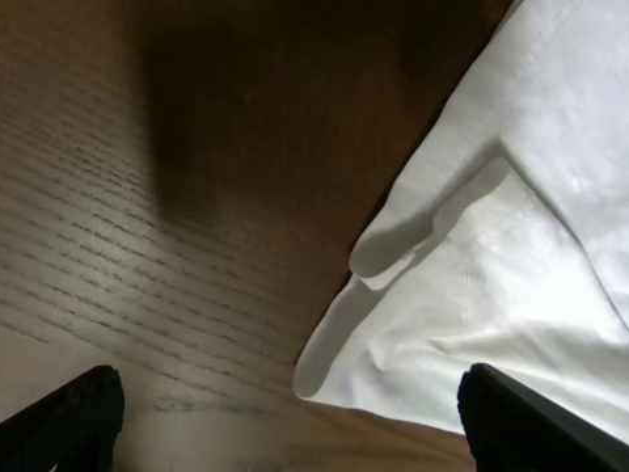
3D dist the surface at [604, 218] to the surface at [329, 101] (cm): 13.8
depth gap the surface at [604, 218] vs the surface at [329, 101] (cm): 4.3
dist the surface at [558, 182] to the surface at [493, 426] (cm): 13.6
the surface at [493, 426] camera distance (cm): 8.4
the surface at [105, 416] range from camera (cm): 8.6
